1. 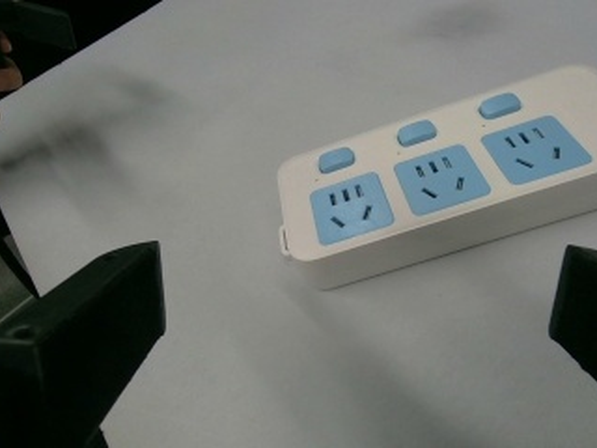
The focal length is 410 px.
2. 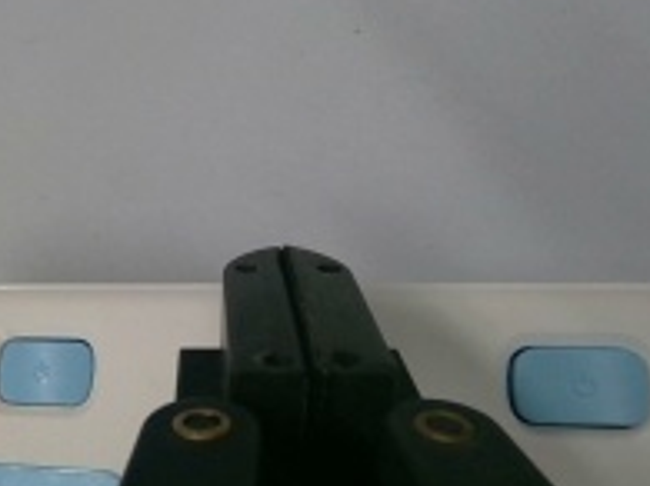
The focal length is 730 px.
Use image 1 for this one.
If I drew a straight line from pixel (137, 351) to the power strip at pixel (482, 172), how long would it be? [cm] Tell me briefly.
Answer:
approx 15.1 centimeters
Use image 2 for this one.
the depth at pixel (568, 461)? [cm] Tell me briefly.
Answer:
Somewhere near 10.8 centimeters.
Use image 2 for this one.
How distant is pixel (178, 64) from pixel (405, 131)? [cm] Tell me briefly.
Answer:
Estimated: 5.4 centimeters.
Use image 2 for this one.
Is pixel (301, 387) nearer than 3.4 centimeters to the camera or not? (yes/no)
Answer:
no
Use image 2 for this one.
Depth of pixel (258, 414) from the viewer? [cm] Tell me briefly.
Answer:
Close to 7.3 centimeters.
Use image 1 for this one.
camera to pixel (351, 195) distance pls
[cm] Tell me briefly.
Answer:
Estimated at 18.9 centimeters.
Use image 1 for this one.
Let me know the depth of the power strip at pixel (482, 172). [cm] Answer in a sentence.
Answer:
The power strip at pixel (482, 172) sits about 17.3 centimeters away.
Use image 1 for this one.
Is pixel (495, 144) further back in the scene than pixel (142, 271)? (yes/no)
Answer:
yes
